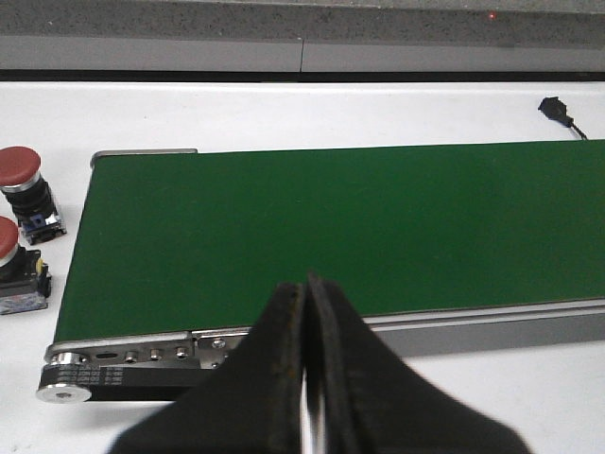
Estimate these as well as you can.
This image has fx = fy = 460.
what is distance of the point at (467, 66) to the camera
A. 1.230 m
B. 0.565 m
B
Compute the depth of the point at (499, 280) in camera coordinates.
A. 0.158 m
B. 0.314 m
B
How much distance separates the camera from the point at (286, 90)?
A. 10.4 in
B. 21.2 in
B
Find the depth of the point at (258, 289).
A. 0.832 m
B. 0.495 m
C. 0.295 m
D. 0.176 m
C
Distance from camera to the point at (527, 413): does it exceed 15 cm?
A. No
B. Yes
B
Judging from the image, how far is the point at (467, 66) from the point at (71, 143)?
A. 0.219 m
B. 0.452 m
B
